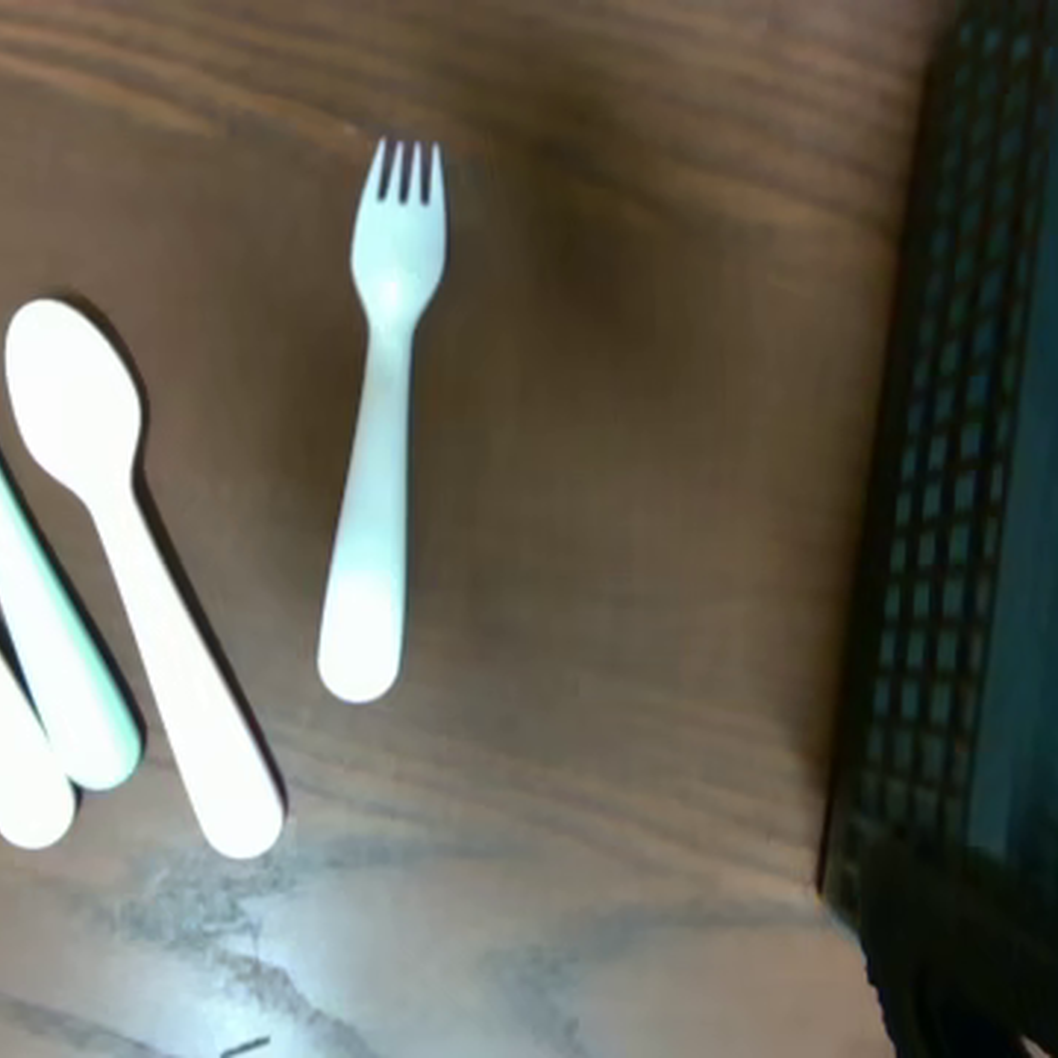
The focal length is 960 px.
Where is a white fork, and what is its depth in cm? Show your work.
Position in the image: (401, 233)
Opposite edges: (360, 701), (408, 145)
Span in the image = √((408 - 360)² + (701 - 145)²) = 558 px
Physical span ≈ 16.1 cm
Distance = focal length × physical span / span in the image = 960 × 16.1 / 558 = 27.7 cm
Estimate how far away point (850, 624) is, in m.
0.265
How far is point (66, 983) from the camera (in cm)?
25.5
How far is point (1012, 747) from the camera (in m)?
0.185
